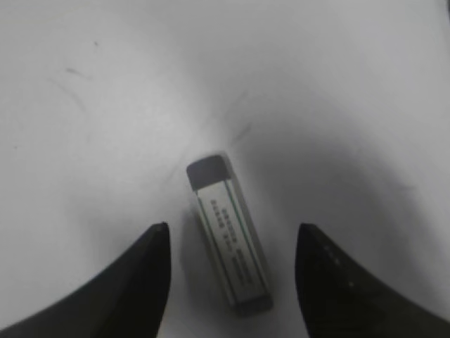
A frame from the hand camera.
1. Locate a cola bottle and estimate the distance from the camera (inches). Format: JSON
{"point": null, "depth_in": null}
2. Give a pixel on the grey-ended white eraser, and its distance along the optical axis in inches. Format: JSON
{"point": [229, 243], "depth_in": 5}
